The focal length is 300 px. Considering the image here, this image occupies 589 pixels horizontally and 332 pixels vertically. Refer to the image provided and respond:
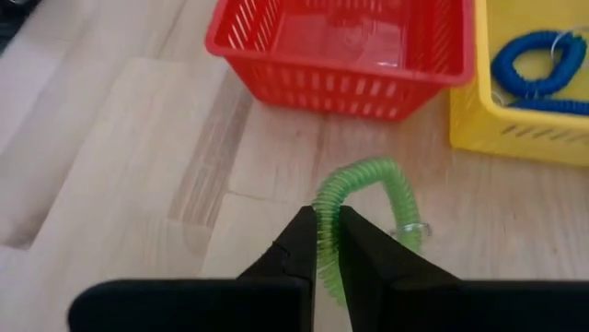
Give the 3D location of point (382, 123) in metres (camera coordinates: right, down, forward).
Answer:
(0.049, -0.026, 0.170)

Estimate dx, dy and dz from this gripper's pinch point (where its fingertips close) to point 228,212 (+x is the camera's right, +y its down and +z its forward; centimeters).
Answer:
(-4.6, 0.4, 4.5)

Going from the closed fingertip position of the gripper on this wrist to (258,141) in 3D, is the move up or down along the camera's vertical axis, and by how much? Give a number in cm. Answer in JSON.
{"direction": "up", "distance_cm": 3.4}

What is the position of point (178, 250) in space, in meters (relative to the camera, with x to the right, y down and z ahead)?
(-0.059, 0.041, 0.148)

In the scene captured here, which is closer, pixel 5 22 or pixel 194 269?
pixel 194 269

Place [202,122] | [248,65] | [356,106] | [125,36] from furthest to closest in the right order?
[125,36]
[202,122]
[356,106]
[248,65]

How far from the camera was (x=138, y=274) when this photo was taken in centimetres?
14.5

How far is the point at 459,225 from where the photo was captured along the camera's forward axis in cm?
14.8

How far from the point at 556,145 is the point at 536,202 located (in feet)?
0.115

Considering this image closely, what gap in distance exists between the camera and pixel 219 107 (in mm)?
179

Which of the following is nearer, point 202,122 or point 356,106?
point 356,106

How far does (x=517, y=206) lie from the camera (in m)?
0.150

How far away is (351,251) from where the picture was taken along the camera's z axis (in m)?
0.080

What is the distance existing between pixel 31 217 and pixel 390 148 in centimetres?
19.7

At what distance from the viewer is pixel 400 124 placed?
0.170m

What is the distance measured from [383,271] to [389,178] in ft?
0.148

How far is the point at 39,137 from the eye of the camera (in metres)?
0.175

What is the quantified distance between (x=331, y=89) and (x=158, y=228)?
11.1cm

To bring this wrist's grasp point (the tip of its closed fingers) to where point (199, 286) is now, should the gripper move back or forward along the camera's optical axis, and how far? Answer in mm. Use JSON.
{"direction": "back", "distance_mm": 74}

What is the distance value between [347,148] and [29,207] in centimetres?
17.5

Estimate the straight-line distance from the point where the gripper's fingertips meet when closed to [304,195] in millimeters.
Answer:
48

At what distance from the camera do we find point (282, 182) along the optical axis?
0.524ft

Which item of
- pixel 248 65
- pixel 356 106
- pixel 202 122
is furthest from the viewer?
pixel 202 122

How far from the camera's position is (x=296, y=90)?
5.86 inches

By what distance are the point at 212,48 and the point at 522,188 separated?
0.166 m

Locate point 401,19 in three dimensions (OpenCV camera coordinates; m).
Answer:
(0.069, -0.098, 0.196)

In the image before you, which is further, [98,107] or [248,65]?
[98,107]
